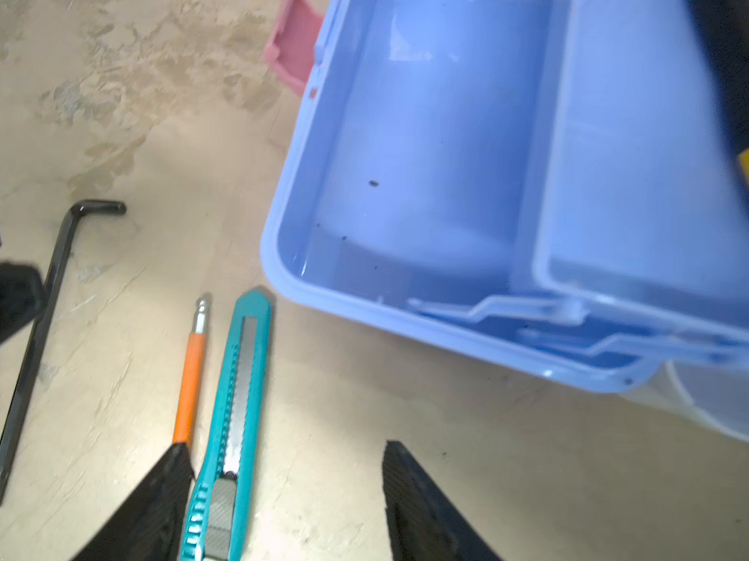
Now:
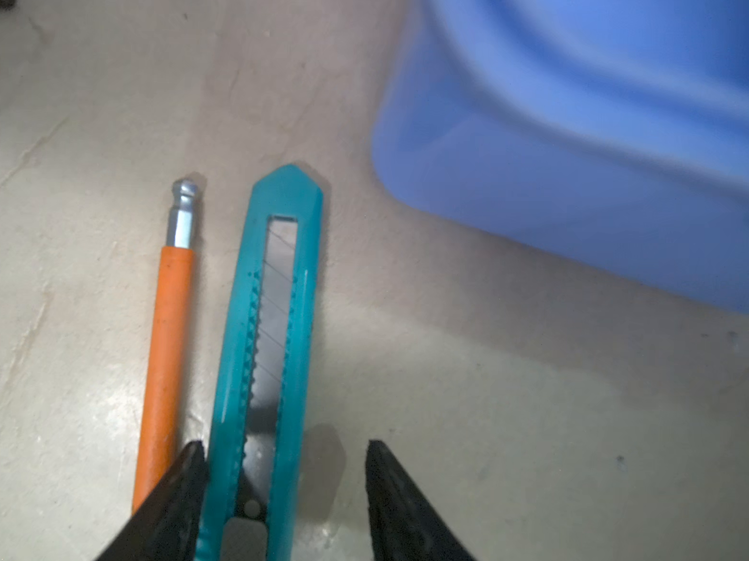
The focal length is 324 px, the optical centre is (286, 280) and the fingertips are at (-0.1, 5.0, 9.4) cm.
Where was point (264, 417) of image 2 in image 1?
[237, 424]
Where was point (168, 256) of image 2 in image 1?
[192, 338]
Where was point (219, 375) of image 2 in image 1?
[215, 401]
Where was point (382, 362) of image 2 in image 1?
[305, 395]
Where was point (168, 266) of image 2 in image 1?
[191, 343]
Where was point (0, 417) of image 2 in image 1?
[100, 426]
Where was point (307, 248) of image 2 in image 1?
[262, 332]
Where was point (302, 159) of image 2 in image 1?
[262, 284]
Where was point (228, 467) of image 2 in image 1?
[216, 452]
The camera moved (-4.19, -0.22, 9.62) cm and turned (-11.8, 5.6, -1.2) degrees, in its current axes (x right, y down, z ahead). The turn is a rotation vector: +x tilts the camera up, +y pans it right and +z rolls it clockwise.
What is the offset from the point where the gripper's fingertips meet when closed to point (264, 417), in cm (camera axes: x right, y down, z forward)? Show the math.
In image 1: (237, 424)
Lens distortion: small, but non-square pixels can throw off triangulation
Depth by eye: about 10.2 cm
Right of the camera: about -0.7 cm
Down from the camera: about 4.0 cm
From the fingertips = (right, down, depth) - fingertips = (-0.7, 4.0, 10.2) - (-0.1, 5.0, 9.4) = (-0.6, -1.0, 0.8) cm
Is that point where the fingertips would close? maybe
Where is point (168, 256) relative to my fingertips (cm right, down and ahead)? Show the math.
In image 1: (192, 338)
Lens distortion: small, but non-square pixels can throw off triangulation
Depth by eye: about 10.3 cm
Right of the camera = (x - centre x) * depth / focal length = (168 - 286) * 10.3 / 324 = -3.8 cm
Down from the camera = (y - centre y) * depth / focal length = (256 - 280) * 10.3 / 324 = -0.8 cm
From the fingertips = (right, down, depth) - fingertips = (-3.8, -0.8, 10.3) - (-0.1, 5.0, 9.4) = (-3.7, -5.8, 0.9) cm
Is that point where the fingertips would close? no
